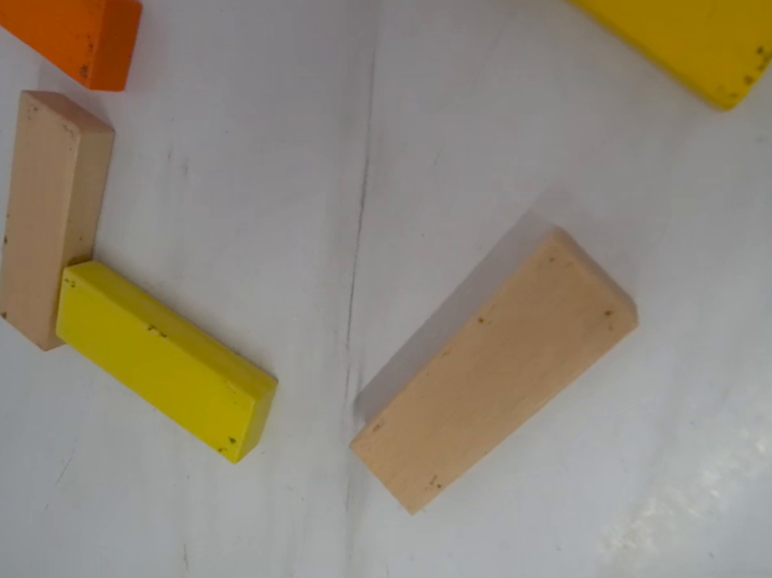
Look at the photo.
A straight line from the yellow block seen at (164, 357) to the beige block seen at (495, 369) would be 0.120 m long.
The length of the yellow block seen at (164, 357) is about 0.093 m.
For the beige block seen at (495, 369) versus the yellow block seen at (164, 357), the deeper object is the yellow block.
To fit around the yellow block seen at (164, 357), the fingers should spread 0.033 m.
